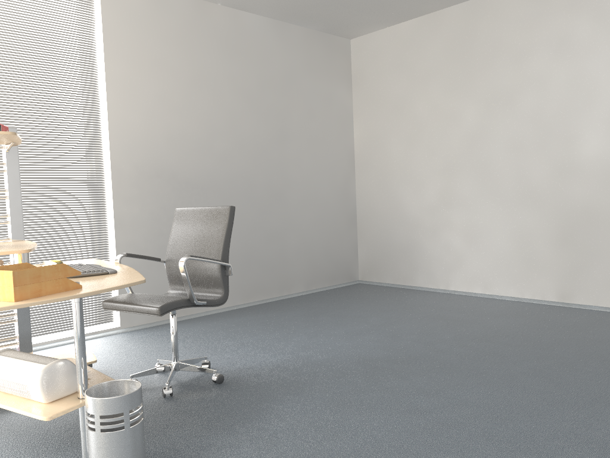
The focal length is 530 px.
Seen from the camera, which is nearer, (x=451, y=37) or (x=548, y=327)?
(x=548, y=327)

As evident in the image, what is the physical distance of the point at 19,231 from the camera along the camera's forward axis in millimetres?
3170

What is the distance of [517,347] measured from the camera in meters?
3.61

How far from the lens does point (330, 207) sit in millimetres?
6250

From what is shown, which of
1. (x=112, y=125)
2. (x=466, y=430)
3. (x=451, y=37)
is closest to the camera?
(x=466, y=430)

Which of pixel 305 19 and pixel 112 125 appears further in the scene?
pixel 305 19

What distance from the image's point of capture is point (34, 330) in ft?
13.4

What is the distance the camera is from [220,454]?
2.25m

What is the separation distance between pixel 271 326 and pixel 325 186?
2.21m

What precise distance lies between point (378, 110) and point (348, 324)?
285cm

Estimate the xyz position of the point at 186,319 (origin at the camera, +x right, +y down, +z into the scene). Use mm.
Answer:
(-1094, 840, 4887)

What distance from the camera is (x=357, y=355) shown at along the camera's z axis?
3568mm

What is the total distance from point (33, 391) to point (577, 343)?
3.34 m

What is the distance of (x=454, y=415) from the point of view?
2.54 meters

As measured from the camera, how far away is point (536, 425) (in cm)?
240

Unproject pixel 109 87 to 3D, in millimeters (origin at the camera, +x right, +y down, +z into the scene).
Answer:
(-1629, -1181, 4411)

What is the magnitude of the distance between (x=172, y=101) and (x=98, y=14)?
35.5 inches

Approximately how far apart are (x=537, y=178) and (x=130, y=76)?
3781 mm

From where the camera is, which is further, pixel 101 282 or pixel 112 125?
pixel 112 125

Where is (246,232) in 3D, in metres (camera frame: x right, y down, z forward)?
(-0.60, 0.04, 5.40)

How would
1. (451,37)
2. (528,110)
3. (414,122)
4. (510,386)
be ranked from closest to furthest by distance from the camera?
(510,386) → (528,110) → (451,37) → (414,122)

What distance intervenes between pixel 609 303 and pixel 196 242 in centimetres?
357

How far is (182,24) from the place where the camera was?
4.87m
